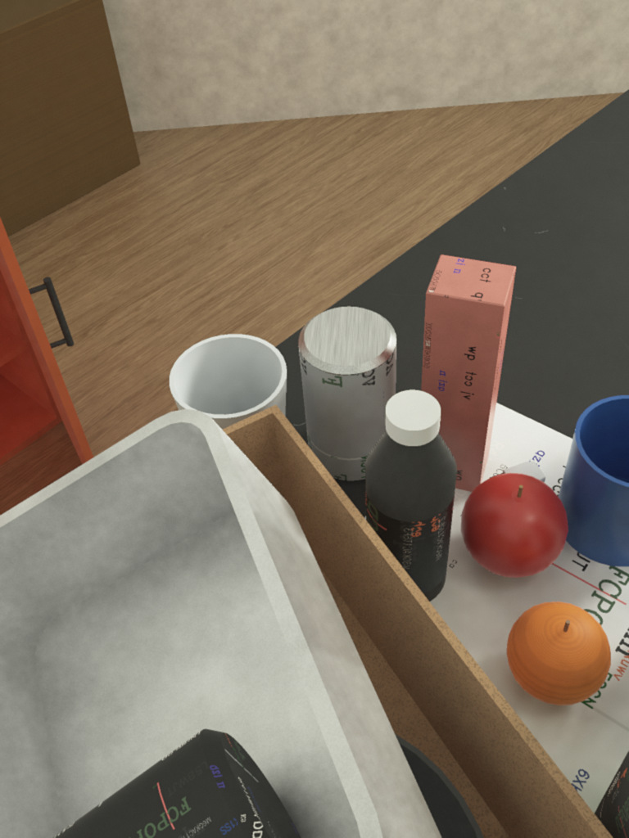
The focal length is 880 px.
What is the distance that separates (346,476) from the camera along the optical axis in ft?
2.133

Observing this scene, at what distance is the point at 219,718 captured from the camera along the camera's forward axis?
440mm

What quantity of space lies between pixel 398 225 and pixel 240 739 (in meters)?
2.021

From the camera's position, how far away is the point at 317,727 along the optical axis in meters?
0.417

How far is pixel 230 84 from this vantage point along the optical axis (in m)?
2.617

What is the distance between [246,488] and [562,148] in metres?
0.693

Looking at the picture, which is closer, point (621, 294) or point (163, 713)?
point (163, 713)

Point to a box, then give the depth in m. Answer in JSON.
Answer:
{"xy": [466, 355], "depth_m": 0.546}

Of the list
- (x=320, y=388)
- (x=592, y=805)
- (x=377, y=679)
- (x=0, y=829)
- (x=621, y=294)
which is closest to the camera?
(x=0, y=829)

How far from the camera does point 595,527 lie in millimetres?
577

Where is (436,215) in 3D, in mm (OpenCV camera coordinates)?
(327, -543, 2337)

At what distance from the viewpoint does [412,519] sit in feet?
1.671

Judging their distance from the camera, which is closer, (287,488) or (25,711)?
(25,711)

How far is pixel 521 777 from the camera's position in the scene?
16.83 inches

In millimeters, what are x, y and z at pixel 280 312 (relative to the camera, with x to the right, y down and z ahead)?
(-82, -258, 2115)

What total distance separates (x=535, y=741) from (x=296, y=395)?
1.241ft

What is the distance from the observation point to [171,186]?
250.0 cm

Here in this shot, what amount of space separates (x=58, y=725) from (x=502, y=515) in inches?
11.44
